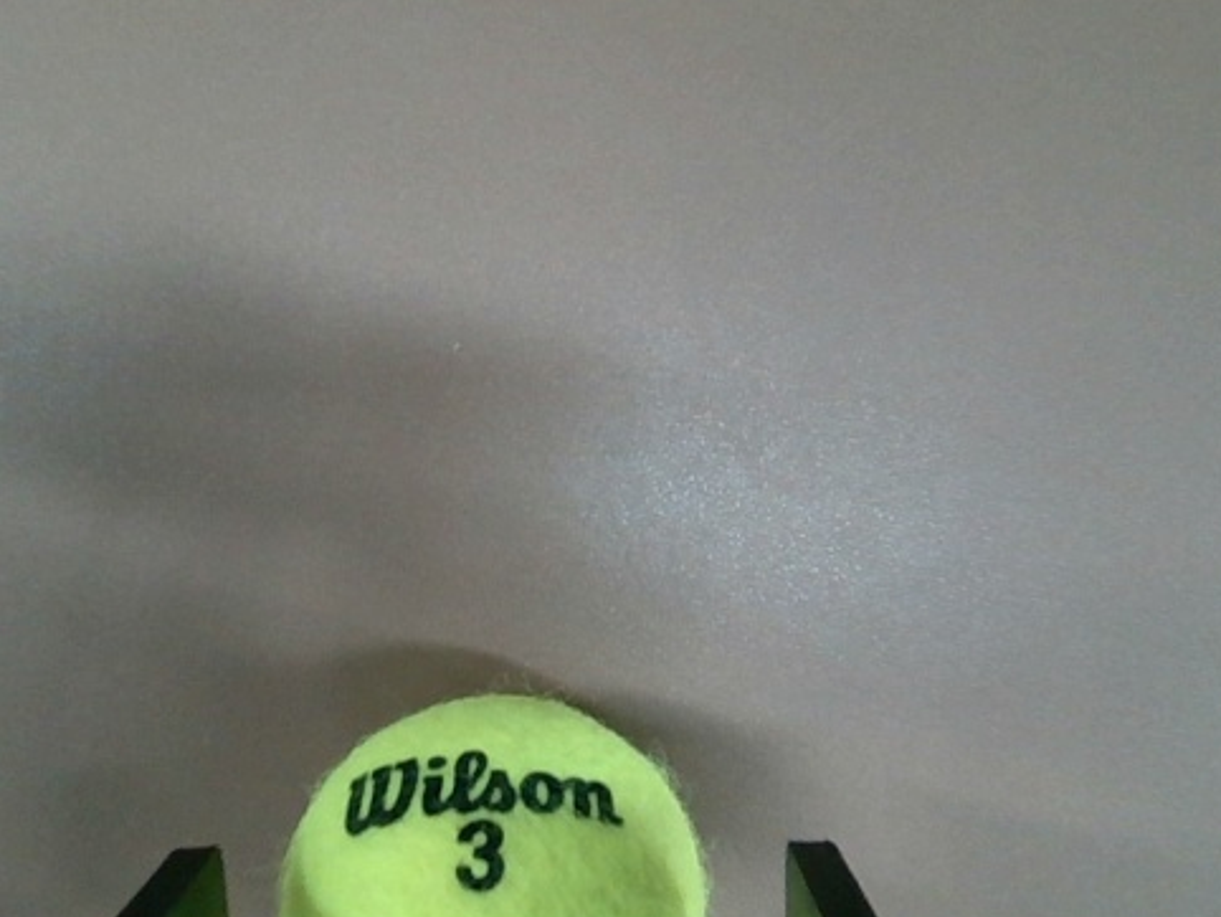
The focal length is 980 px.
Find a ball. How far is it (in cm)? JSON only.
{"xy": [495, 885], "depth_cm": 13.3}
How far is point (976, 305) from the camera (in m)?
0.192
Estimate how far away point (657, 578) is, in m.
0.191
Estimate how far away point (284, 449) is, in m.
0.184
